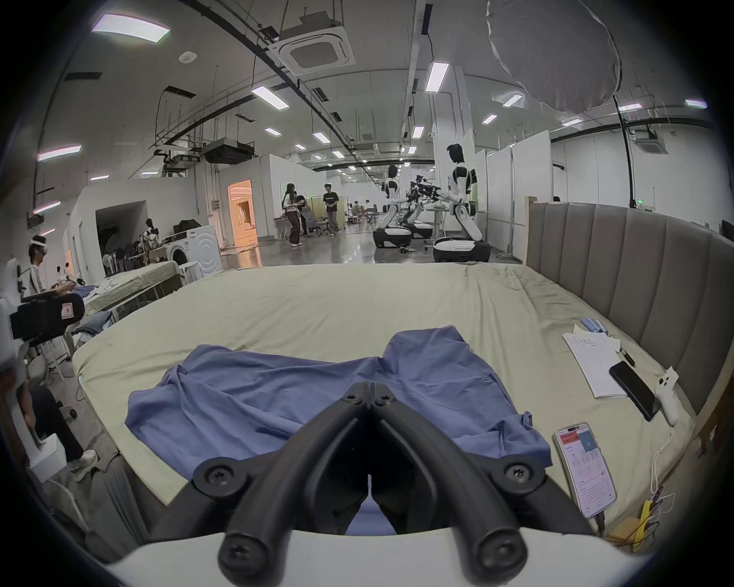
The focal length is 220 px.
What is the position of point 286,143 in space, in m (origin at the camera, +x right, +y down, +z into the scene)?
(-3.208, -5.963, 6.945)

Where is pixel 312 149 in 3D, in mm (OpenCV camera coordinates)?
(-2134, -5681, 7175)

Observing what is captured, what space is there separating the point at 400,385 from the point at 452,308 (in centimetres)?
33.6

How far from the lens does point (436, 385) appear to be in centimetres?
31.4

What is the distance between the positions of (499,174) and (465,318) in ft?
12.227

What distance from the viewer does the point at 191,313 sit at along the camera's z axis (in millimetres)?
644

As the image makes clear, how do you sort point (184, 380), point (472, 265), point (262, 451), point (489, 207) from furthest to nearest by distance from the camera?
point (489, 207)
point (472, 265)
point (184, 380)
point (262, 451)

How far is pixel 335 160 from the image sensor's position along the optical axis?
7.498 metres

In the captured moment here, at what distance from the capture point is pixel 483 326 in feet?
1.578

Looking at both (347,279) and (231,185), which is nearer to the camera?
(347,279)

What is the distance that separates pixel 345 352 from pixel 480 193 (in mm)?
4701

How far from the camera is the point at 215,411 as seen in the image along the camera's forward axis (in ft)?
0.850

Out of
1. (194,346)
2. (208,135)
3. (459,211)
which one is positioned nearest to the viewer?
(194,346)

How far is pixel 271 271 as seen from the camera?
3.654 feet

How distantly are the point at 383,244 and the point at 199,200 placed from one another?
692.4cm

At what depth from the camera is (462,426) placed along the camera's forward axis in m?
0.233

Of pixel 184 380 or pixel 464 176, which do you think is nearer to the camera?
pixel 184 380

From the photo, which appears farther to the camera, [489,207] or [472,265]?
[489,207]

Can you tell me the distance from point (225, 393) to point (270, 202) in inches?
306.01

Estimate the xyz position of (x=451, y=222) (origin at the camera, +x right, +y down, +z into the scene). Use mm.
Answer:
(2116, -1780, 4996)

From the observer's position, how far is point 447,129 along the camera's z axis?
4.646m

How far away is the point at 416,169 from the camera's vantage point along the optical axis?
280.72 inches

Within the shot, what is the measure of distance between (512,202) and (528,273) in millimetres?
2693
